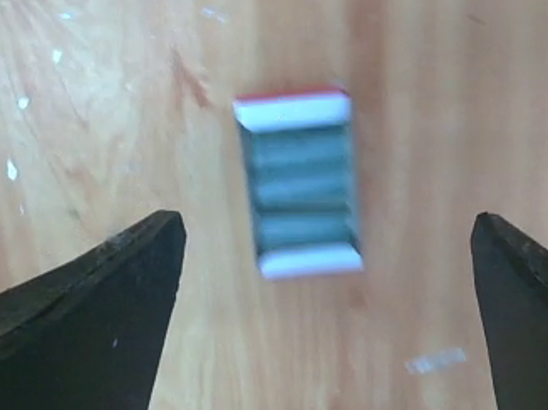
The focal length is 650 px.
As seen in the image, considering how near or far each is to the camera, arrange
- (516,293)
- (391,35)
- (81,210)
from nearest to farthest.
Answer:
1. (516,293)
2. (391,35)
3. (81,210)

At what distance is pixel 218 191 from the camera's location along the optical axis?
0.248 metres

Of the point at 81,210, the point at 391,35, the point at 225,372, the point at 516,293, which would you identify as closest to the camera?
the point at 516,293

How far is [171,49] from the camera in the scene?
0.224 metres

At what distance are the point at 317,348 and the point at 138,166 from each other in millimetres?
107

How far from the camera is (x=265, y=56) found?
0.737ft

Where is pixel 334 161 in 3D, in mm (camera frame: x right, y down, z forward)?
(22, -16, 235)

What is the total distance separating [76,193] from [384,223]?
115 millimetres

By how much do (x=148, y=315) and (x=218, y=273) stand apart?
13.1cm

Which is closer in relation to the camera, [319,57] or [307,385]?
[319,57]

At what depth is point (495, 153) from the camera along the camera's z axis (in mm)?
241

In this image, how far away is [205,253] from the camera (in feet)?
0.851

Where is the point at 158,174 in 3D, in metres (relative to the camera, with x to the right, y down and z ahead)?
(-0.042, -0.011, 0.245)

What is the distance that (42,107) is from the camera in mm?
233

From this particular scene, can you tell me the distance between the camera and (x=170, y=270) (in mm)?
146

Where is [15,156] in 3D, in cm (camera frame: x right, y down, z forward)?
(-9.0, -1.8, 24.2)

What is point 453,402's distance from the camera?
0.968ft

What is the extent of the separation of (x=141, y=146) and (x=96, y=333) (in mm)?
140

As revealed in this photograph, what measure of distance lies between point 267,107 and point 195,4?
0.138 ft

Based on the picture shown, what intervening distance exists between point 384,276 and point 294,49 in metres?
0.100

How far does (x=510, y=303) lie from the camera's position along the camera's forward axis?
0.114 metres

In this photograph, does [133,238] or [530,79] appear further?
[530,79]

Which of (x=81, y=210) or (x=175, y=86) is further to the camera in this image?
(x=81, y=210)
